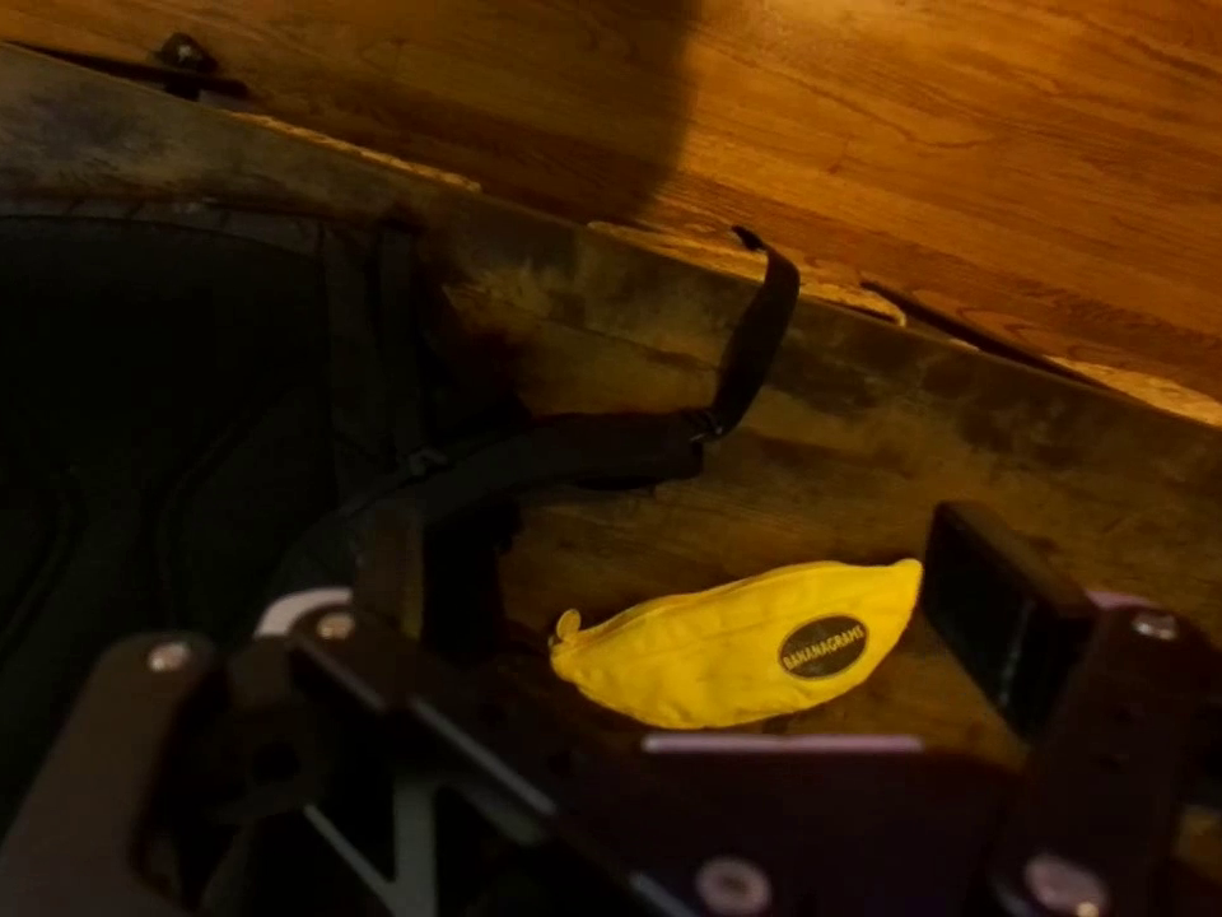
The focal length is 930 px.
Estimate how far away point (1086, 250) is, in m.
1.197
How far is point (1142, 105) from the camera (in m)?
1.140
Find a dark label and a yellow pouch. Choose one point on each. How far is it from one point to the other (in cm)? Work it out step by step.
Dark label: pixel (822, 647), depth ≈ 50.8 cm
Yellow pouch: pixel (732, 653), depth ≈ 51.5 cm
Offset across the image ≈ 4.7 cm
Depth offset = 51.5 - 50.8 = 0.7 cm
Distance = √(offset across the image² + depth offset²) = √(4.7² + 0.7²) = 4.8 cm
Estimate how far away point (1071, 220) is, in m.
1.187
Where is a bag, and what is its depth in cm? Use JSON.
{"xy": [59, 431], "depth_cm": 45.4}
